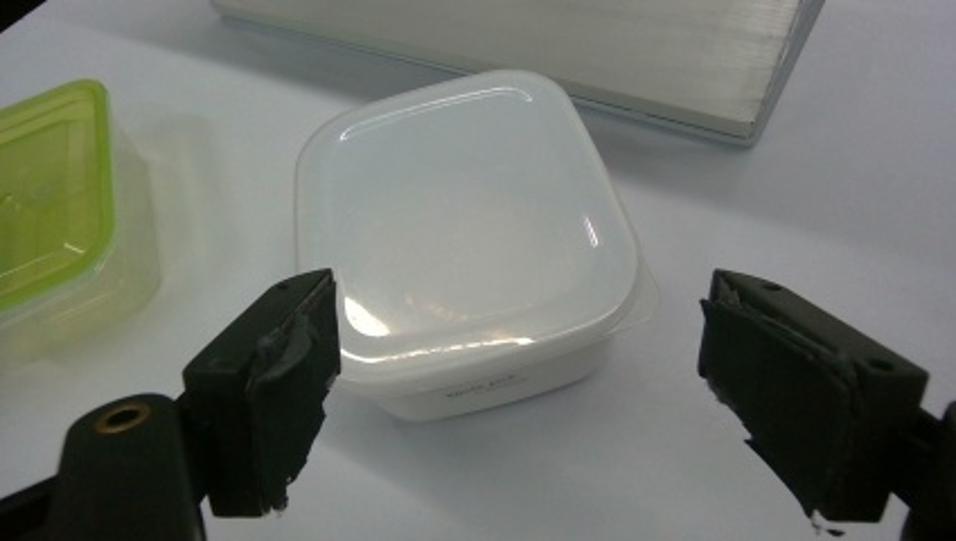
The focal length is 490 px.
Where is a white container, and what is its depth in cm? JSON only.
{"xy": [463, 213], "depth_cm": 17.1}
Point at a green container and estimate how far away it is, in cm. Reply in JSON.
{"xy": [43, 204], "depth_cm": 24.1}
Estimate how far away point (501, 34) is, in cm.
29.9
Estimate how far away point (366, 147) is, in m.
0.19
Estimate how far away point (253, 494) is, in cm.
6.7
